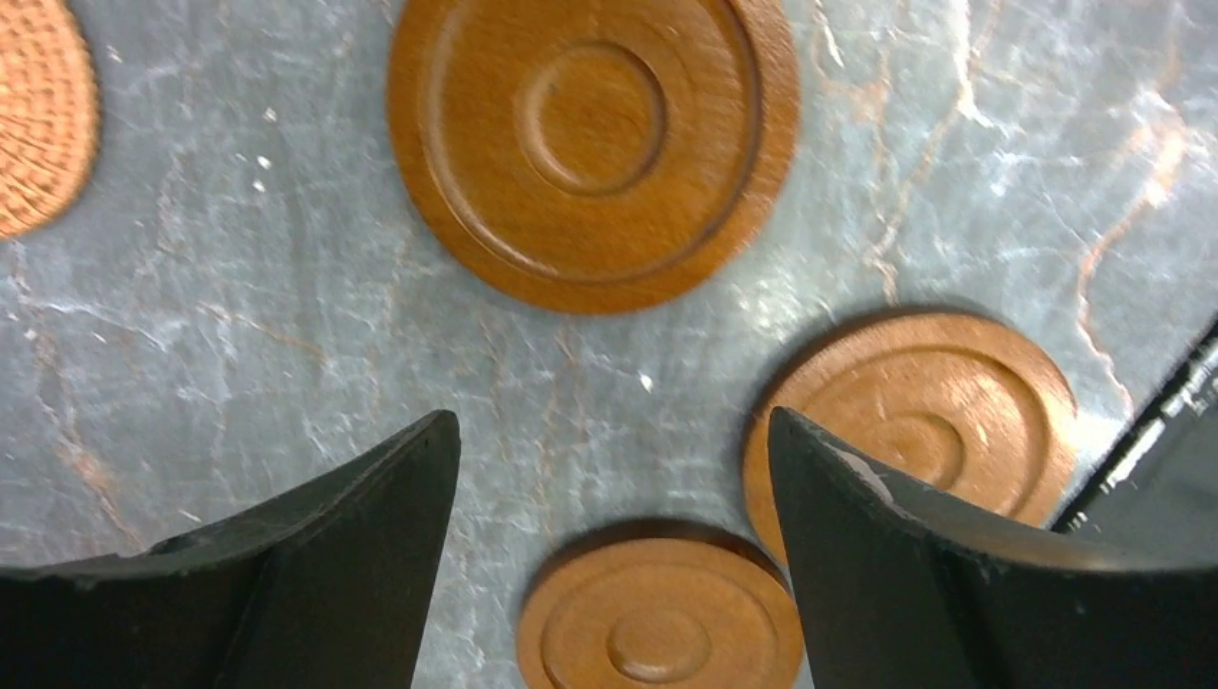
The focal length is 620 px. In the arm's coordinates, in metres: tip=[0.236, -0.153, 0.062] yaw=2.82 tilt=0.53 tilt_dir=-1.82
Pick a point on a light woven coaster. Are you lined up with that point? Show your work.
Light woven coaster: at (48, 86)
Where the gripper would land: (619, 346)
Gap right in the image ≈ -0.153 m
Gap up in the image ≈ 0.079 m
Image right, in the arm's axes = (cos(yaw), sin(yaw)) = (cos(2.82), sin(2.82)) = (-0.949, 0.316)
Image up, in the arm's axes = (-sin(yaw), cos(yaw)) = (-0.316, -0.949)
Move = gap right × image right + gap up × image up = -0.153 × (-0.949, 0.316) + 0.079 × (-0.316, -0.949) = (0.120, -0.123) m
Goal = tip + move = (0.236, -0.153) + (0.120, -0.123) = (0.356, -0.276) m
Distance to move = √(0.120² + (-0.123)²) = 0.172 m
Lined up (within 0.02 m)? 0.172 ≥ 0.02, so no
